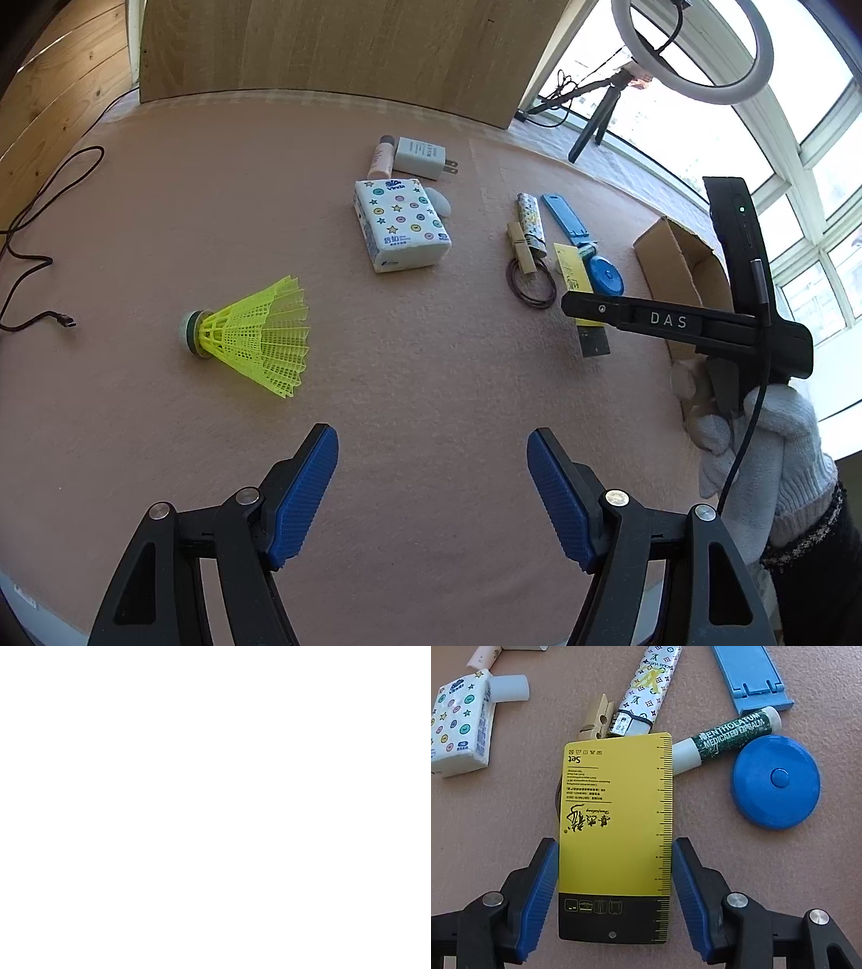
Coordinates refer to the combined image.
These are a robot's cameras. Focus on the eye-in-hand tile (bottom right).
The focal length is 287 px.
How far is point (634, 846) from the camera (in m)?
0.119
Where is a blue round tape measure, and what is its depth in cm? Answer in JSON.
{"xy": [777, 782], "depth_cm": 12.5}
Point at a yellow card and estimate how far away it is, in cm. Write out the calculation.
Position in the image: (615, 811)
Opposite edges: (559, 837), (672, 838)
Apparent size = sqrt((672 - 559)**2 + (838 - 837)**2) = 113 px
Real size ~ 4.9 cm
Depth = focal length * real size / apparent size = 287 * 4.9 / 113 = 12.4 cm
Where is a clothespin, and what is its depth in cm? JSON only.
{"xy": [596, 721], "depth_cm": 16.0}
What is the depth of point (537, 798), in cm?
17.0
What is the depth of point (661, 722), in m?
0.166
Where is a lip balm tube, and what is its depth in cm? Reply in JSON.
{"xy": [728, 740], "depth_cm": 13.8}
